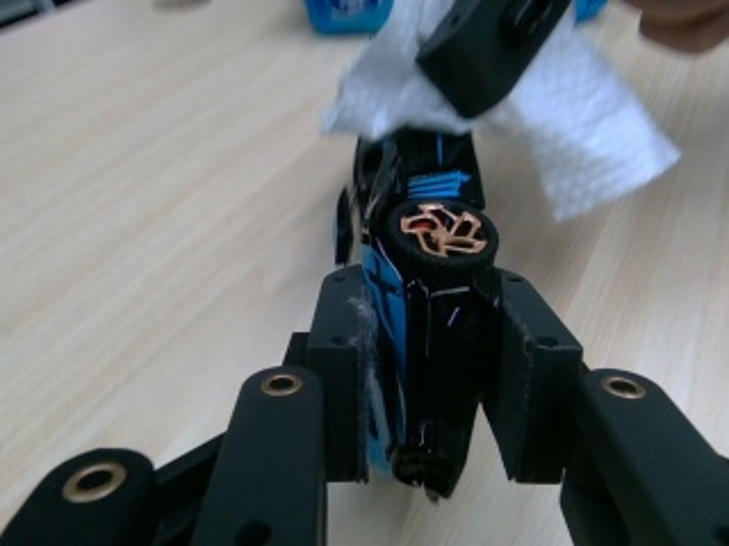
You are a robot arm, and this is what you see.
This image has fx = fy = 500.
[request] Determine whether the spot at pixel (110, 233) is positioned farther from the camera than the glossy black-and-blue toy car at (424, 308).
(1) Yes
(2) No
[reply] 1
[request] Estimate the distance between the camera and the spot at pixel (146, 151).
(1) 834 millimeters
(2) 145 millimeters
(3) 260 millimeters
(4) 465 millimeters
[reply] 3
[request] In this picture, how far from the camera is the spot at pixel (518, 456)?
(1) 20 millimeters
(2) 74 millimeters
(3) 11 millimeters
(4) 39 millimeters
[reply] 2
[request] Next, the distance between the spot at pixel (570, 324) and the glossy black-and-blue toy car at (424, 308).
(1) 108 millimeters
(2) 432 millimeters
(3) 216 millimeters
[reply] 1
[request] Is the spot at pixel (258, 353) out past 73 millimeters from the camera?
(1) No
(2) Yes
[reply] 2
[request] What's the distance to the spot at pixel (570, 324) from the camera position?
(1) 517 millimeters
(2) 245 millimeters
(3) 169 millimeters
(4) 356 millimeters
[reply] 3
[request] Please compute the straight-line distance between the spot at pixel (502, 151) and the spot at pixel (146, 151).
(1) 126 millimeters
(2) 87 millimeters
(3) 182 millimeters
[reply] 3
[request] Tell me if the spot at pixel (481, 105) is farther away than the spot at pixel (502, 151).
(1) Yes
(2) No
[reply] 2
